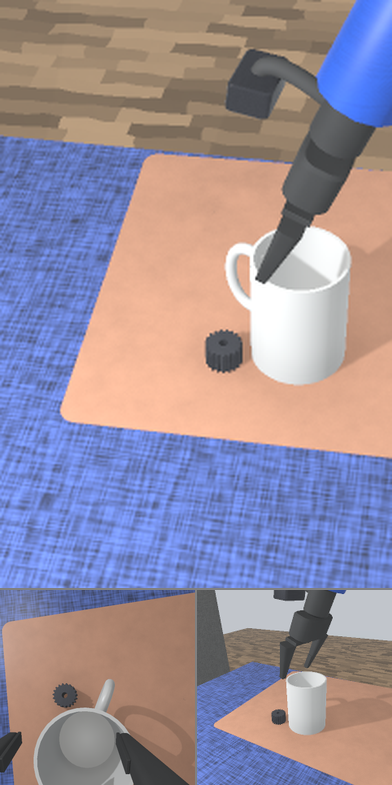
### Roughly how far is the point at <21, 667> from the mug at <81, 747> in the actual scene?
14.7 cm

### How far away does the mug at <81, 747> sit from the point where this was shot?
24.4 cm

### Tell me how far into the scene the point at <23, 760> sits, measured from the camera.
24.1 cm

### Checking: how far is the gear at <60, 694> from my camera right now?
23.4 cm

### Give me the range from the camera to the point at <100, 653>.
26.6 cm

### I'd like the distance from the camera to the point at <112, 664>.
26.5 cm

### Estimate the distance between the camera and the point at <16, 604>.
27.1 cm

